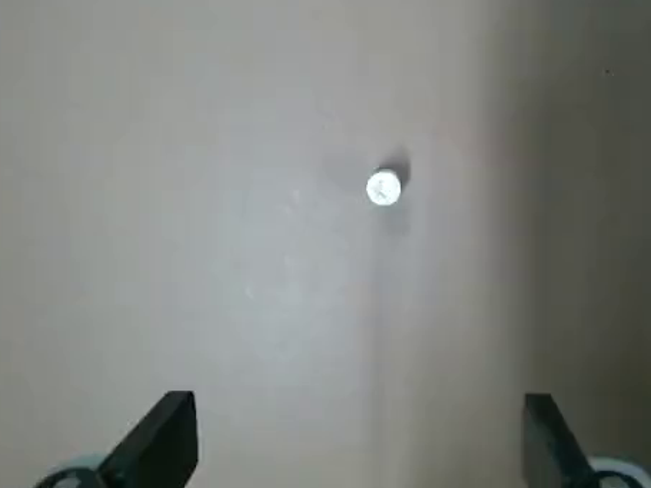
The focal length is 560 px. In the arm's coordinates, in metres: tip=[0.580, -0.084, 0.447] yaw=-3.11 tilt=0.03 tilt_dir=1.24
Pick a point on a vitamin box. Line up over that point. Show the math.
Vitamin box: pixel (384, 186)
Going straight down, the gripper lands at: (397, 203)
Gap right in the picture ≈ -0.011 m
Gap up in the picture ≈ 0.022 m
Picture right, in the arm's axes = (cos(yaw), sin(yaw)) = (cos(-3.11), sin(-3.11)) = (-1.000, -0.032)
Picture up, in the arm's axes = (-sin(yaw), cos(yaw)) = (0.032, -1.000)
Move = gap right × picture right + gap up × picture up = -0.011 × (-1.000, -0.032) + 0.022 × (0.032, -1.000) = (0.012, -0.022) m
Target = tip + move = (0.580, -0.084) + (0.012, -0.022) = (0.592, -0.106) m
Length of the move = √(0.012² + (-0.022)²) = 0.025 m
Lined up already (within 0.02 m)? 0.025 ≥ 0.02, so no
